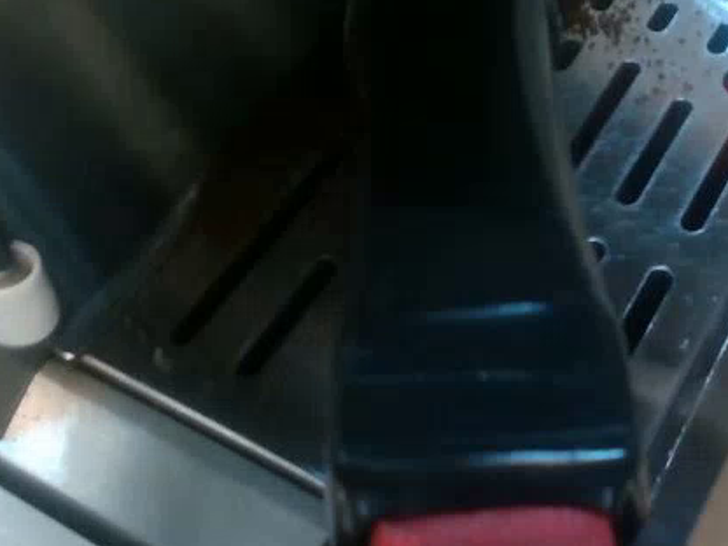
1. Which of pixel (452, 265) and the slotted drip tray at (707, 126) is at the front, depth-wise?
Pixel (452, 265) is the nearer one.
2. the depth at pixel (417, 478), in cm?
Depth: 8.9 centimeters.
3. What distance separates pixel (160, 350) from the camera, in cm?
Its depth is about 21.9 centimeters.
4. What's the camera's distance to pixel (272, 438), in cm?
Maybe 20.6 centimeters.
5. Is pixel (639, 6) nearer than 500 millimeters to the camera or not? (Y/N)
Y
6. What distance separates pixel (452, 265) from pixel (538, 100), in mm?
approx 28 millimeters
